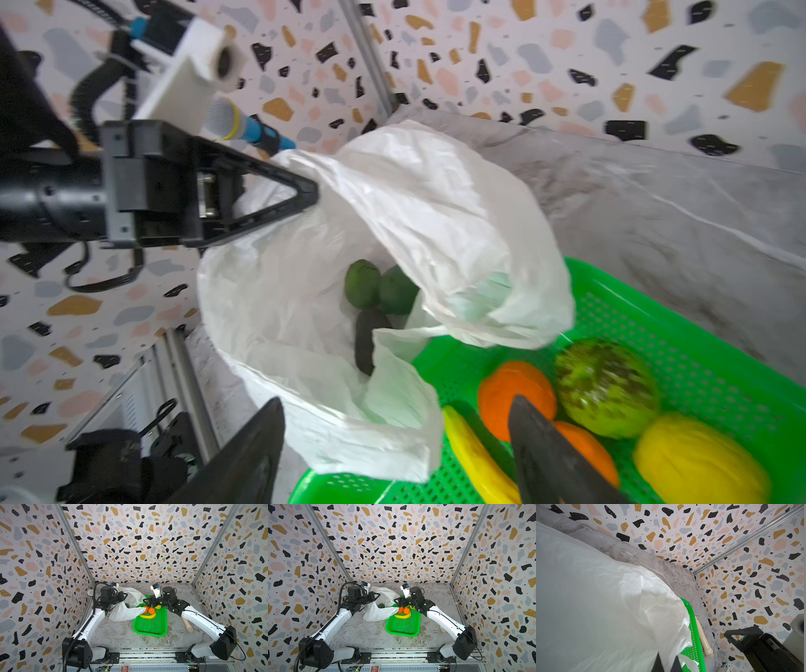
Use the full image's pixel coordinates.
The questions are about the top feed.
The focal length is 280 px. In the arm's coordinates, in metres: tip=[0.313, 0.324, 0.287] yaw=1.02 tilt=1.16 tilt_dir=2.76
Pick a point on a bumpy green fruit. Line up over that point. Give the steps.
Bumpy green fruit: pixel (605, 389)
Spot straight below the gripper: (486, 456)
Offset right in the image ≈ 0.109 m
Offset up in the image ≈ 0.037 m
Image right, in the arm's axes = (cos(yaw), sin(yaw)) = (cos(1.02), sin(1.02)) = (0.523, 0.852)
Image up, in the arm's axes = (-sin(yaw), cos(yaw)) = (-0.852, 0.523)
Move = offset right × image right + offset up × image up = 0.109 × (0.523, 0.852) + 0.037 × (-0.852, 0.523) = (0.025, 0.112) m
Target = tip + move = (0.313, 0.324) + (0.025, 0.112) = (0.338, 0.436) m
Distance to move = √(0.025² + 0.112²) = 0.115 m
Already lined up (within 0.02 m)? 0.115 ≥ 0.02, so no
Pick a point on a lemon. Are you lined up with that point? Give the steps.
Lemon: pixel (698, 458)
Spot straight below the gripper: (486, 456)
Offset right in the image ≈ 0.149 m
Offset up in the image ≈ -0.007 m
Image right, in the arm's axes = (cos(yaw), sin(yaw)) = (cos(1.02), sin(1.02)) = (0.523, 0.852)
Image up, in the arm's axes = (-sin(yaw), cos(yaw)) = (-0.852, 0.523)
Move = offset right × image right + offset up × image up = 0.149 × (0.523, 0.852) + (-0.007) × (-0.852, 0.523) = (0.084, 0.123) m
Target = tip + move = (0.313, 0.324) + (0.084, 0.123) = (0.397, 0.447) m
Distance to move = √(0.084² + 0.123²) = 0.149 m
Lined up (within 0.02 m)? 0.149 ≥ 0.02, so no
